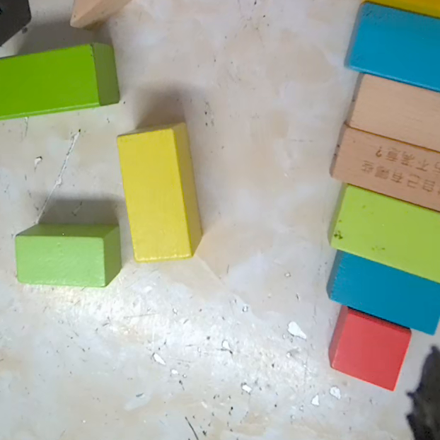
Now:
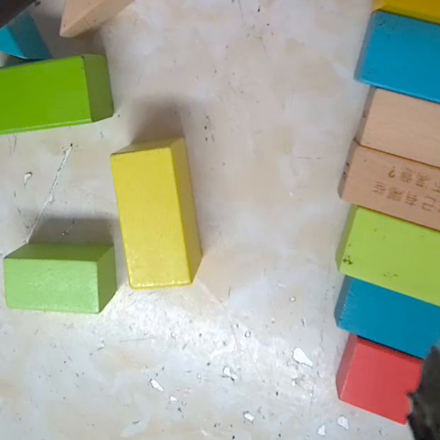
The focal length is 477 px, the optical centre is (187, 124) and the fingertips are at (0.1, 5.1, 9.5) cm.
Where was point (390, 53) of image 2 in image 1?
[376, 41]
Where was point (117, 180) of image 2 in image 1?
[122, 161]
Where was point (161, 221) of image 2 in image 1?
[163, 197]
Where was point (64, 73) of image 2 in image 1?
[74, 61]
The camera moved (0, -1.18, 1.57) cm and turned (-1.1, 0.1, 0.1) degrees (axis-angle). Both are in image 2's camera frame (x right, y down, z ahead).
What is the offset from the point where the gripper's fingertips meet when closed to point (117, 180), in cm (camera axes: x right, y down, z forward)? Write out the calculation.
Match in image 1: (122, 161)
Lens distortion: small
Corrected for the turn = (122, 161) rotated by (1.1, -0.1, -0.1) degrees = (121, 152)
Parallax in y = 152 - 180 = -28 px
Pixels from centre = 152 - 124 = 28 px
Depth = (focal length × move down - pixels from centre × move ahead) / parallax = (477 × (-1.18) - 28 × 1.57) / (-28) = (-562.86 - 43.96) / (-28) = -606.82 / (-28) = 21.7 cm
Right of the camera = (x - centre x) × depth / focal length = (117 - 187) × 21.7 / 477 = -3.2 cm
Down from the camera = (y - centre y) × depth / focal length = (180 - 124) × 21.7 / 477 = 2.5 cm
From the fingertips = (right, down, depth) - fingertips = (-3.2, 2.5, 21.7) - (0.1, 5.1, 9.5) = (-3.3, -2.6, 12.2) cm
Between the fingers? no
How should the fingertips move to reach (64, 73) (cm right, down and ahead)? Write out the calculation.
Match in image 1: (74, 61)
Lens distortion: small
Corrected for the turn = (74, 61) rotated by (1.1, -0.1, -0.1) degrees = (73, 52)
Parallax in y = 52 - 73 = -21 px
Pixels from centre = 52 - 124 = -72 px
Depth = (focal length × move down - pixels from centre × move ahead) / parallax = (477 × (-1.18) - (-72) × 1.57) / (-21) = (-562.86 - (-113.04)) / (-21) = -449.82 / (-21) = 21.4 cm
Right of the camera ≈ -5.6 cm
Down from the camera ≈ -2.1 cm
From the fingertips = (right, down, depth) - fingertips = (-5.6, -2.1, 21.4) - (0.1, 5.1, 9.5) = (-5.7, -7.2, 11.9) cm
Between the fingers? no
